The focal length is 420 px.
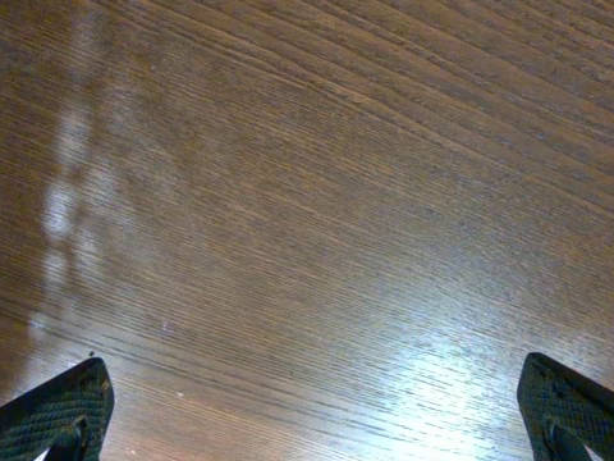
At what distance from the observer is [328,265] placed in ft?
0.61

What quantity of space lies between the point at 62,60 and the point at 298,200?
0.11 m

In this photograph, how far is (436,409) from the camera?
8.42 inches

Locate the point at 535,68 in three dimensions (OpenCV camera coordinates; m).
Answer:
(0.081, -0.057, 0.143)

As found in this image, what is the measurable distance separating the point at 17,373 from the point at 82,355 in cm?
4.6

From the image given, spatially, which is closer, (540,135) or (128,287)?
(540,135)

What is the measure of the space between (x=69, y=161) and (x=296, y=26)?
0.364 feet

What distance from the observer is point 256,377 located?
8.59 inches

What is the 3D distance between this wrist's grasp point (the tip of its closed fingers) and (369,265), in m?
0.09

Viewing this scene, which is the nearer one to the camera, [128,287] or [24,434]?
[24,434]

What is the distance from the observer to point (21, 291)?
212mm

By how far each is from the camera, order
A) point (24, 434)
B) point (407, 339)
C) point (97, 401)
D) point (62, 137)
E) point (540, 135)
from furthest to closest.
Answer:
point (407, 339)
point (62, 137)
point (540, 135)
point (97, 401)
point (24, 434)

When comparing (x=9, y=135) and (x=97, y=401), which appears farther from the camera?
(x=9, y=135)

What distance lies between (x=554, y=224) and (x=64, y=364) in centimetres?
25.5

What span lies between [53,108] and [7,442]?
0.14m

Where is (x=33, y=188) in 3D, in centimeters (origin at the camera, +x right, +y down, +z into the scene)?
(-12.1, -1.8, 18.6)

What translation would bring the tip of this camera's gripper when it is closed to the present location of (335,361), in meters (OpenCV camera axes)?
(0.013, 0.032, 0.113)

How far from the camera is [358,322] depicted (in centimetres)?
19.6

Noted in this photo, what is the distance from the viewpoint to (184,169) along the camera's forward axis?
6.86 inches

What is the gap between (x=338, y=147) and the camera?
16.3cm

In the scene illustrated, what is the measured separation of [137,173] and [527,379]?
159mm

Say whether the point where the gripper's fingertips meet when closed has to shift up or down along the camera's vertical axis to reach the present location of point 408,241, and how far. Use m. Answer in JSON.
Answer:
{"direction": "up", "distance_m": 0.029}

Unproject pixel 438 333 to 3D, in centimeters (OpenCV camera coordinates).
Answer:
(6.2, 4.9, 19.4)

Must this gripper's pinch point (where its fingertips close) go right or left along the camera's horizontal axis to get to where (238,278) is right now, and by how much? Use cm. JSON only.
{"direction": "left", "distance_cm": 3.3}

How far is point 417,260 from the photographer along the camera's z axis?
179mm

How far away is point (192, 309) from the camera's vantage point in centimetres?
20.4

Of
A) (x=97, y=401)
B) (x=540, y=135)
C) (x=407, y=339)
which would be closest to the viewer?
(x=97, y=401)
